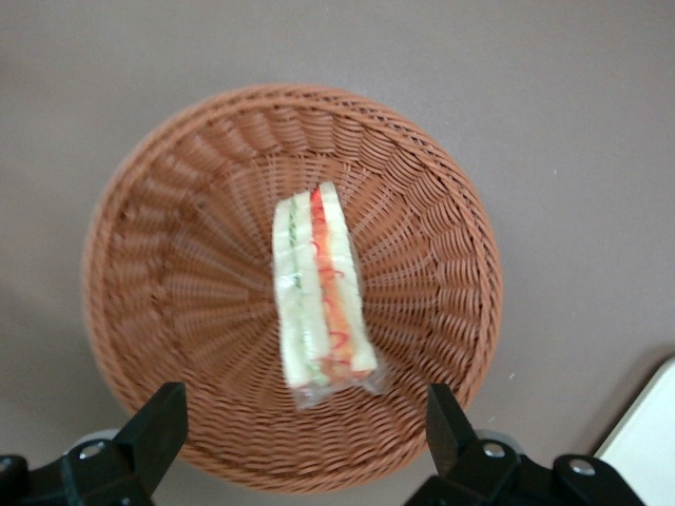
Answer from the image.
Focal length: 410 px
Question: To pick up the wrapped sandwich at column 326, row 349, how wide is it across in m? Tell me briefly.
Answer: That'd be about 0.051 m.

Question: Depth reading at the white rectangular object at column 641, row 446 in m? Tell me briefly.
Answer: Somewhere near 0.351 m.

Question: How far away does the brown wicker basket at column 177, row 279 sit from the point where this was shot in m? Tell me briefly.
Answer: Somewhere near 0.325 m.

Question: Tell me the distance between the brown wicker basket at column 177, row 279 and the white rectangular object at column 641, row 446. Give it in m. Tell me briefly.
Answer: My estimate is 0.416 m.

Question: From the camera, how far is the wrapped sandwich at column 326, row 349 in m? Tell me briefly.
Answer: I'd say 0.220 m.

